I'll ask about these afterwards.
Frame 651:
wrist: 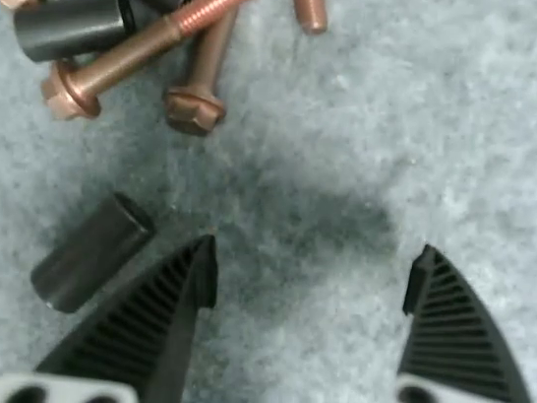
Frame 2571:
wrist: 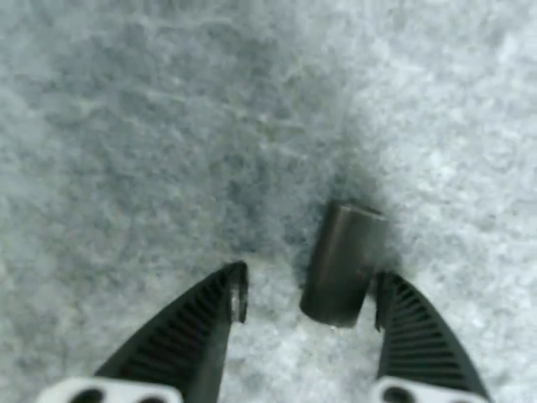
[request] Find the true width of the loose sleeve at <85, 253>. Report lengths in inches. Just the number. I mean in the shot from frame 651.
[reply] 0.7
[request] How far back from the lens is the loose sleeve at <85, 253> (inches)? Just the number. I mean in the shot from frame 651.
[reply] 5.0
